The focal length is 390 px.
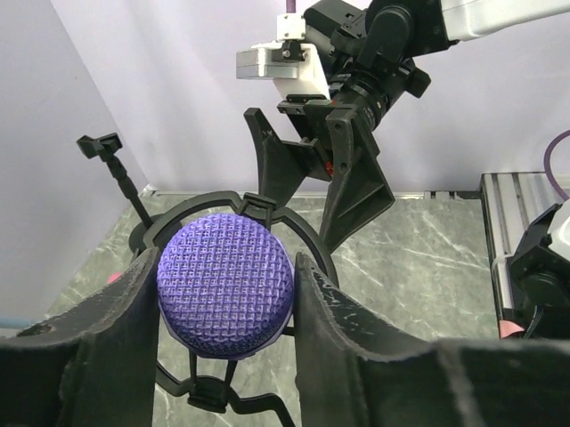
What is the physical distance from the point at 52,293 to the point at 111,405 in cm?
72.5

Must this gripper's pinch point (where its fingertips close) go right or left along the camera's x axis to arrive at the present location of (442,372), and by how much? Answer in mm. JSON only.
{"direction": "right", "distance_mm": 36}

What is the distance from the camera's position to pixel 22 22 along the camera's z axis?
0.601 meters

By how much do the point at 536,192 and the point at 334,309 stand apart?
66.9 cm

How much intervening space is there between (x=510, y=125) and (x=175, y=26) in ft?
1.842

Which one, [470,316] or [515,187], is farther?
[515,187]

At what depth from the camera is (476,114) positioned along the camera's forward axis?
24.52 inches

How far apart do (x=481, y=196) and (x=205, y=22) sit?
1.791ft

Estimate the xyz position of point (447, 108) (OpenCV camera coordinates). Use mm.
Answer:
(252, -165, 626)

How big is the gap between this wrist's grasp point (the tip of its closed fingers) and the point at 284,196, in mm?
271

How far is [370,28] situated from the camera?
32.4 cm

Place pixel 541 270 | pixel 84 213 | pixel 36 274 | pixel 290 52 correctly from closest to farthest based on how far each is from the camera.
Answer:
pixel 290 52
pixel 541 270
pixel 36 274
pixel 84 213

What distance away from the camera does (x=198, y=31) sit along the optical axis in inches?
24.71

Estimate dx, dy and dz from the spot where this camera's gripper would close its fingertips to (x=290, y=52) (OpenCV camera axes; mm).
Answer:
(24, -145, 156)

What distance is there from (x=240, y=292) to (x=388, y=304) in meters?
0.461

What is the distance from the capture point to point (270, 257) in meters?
0.126

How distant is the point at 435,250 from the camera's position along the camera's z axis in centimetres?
59.5

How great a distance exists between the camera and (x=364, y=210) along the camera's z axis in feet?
1.119

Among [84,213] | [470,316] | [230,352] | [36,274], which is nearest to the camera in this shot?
[230,352]

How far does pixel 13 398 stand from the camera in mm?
46

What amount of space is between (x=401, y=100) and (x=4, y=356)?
66.3cm

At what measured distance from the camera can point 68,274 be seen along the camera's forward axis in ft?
2.299

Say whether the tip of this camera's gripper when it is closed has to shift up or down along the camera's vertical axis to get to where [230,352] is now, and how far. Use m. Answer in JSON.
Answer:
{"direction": "down", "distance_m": 0.023}

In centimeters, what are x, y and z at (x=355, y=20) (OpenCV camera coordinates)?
(6.6, -18.2, 36.8)

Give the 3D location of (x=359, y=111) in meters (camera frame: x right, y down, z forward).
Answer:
(0.055, -0.076, 0.294)

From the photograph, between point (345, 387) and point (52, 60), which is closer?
point (345, 387)

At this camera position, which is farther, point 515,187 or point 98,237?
point 98,237
